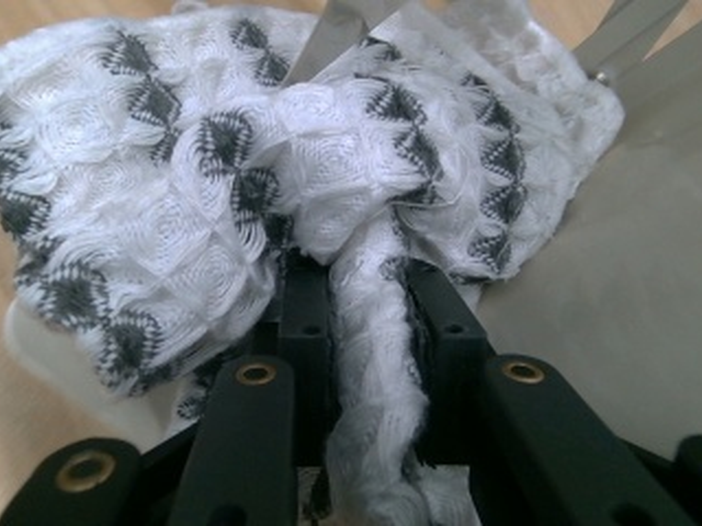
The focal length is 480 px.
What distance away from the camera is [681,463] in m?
0.060

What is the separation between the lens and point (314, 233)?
8.8cm

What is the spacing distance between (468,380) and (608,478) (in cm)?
2.6

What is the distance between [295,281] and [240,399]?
1.18 inches

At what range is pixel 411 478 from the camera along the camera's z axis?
7.3 centimetres

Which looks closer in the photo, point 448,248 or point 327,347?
point 327,347

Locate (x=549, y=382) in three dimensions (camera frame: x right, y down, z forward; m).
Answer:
(0.028, 0.017, 0.069)

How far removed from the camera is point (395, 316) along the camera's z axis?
84mm

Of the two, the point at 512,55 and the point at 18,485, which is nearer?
the point at 18,485

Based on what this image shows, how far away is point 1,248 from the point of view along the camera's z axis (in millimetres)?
87

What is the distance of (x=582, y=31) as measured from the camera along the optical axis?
0.216 meters

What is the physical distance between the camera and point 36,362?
8.4 centimetres

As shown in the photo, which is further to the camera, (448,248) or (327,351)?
(448,248)

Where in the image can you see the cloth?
[295, 174]

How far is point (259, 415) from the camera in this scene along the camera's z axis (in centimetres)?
6.0

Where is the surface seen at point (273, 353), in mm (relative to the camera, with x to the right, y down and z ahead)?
(-14, 16, 83)

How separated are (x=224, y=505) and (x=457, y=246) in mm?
68
